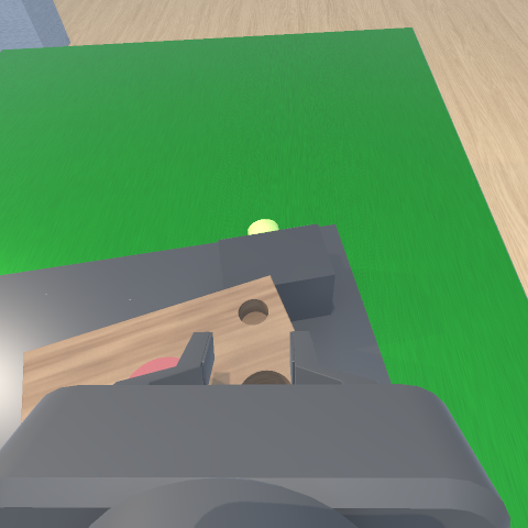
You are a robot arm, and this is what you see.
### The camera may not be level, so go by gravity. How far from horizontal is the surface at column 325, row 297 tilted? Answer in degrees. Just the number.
90

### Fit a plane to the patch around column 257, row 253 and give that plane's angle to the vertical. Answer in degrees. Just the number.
90

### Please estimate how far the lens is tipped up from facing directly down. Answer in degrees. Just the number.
39

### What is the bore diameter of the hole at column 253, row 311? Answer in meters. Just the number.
0.017

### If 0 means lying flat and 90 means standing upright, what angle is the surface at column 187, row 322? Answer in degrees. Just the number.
0

